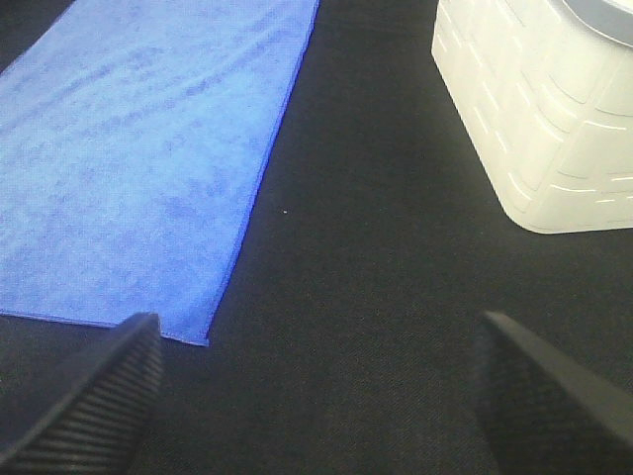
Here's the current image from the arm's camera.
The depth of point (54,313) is 39.1 cm.
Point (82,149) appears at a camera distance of 50.7 cm.
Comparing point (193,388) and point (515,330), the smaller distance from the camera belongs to point (515,330).
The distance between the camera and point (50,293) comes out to 40.2 cm.
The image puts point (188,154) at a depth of 50.6 cm.
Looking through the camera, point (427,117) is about 55.6 cm away.
